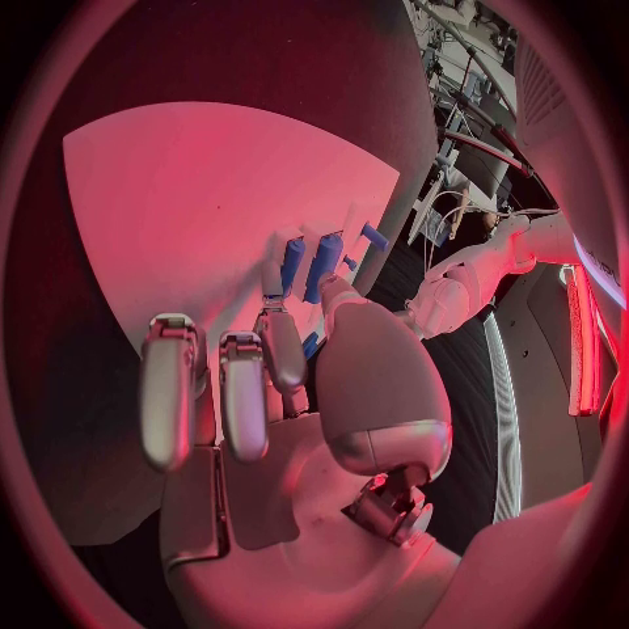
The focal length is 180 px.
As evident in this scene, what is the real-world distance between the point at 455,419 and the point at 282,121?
1.596 meters

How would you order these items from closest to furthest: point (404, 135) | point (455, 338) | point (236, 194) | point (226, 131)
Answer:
point (226, 131)
point (236, 194)
point (404, 135)
point (455, 338)

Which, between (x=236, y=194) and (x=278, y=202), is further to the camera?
(x=278, y=202)

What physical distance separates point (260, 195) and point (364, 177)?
14.7 cm

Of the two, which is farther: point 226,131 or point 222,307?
point 222,307

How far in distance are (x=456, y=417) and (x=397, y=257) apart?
157.2 cm

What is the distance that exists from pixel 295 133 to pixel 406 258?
7.794 ft

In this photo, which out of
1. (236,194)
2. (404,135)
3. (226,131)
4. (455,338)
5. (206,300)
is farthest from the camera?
(455,338)

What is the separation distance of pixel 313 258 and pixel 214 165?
10.5cm

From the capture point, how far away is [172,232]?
66 millimetres

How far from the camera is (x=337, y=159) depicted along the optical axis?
12.9 cm

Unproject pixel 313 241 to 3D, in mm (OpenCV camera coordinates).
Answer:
(3, -49, 144)

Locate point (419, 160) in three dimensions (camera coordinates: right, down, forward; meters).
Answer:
(0.278, -0.310, 0.327)

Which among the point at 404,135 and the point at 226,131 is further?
the point at 404,135

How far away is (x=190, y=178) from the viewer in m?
0.061

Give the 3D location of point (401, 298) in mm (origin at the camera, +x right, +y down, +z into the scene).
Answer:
(879, -120, 1548)

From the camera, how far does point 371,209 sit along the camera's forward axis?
239mm

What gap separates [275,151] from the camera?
0.087 m

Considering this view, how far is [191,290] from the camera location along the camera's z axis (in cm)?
9.2

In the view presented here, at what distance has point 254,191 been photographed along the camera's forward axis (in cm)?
9.3

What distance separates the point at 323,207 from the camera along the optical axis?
0.507ft

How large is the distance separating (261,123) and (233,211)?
0.042 metres

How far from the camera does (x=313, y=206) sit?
0.468ft
